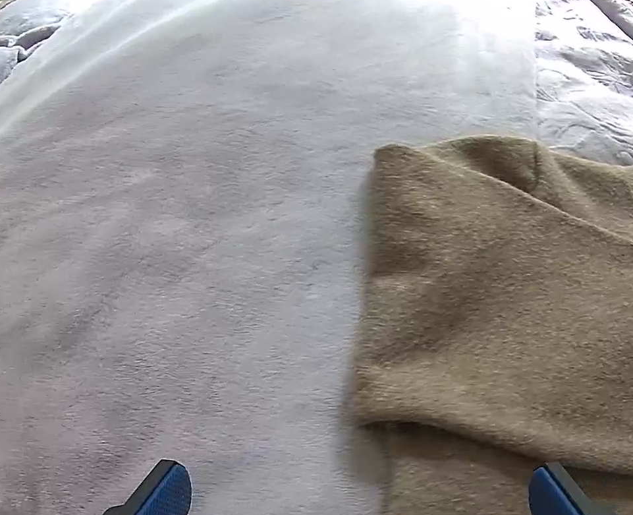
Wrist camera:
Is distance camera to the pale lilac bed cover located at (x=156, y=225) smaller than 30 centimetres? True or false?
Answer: True.
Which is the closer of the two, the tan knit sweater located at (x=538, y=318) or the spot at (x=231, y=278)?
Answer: The tan knit sweater located at (x=538, y=318).
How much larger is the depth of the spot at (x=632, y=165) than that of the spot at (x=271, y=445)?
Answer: 7.4 centimetres.
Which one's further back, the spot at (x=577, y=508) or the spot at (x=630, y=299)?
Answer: The spot at (x=630, y=299).
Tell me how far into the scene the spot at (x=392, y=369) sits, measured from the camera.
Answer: 16.1 centimetres.
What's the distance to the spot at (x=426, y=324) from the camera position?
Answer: 17.0 centimetres.
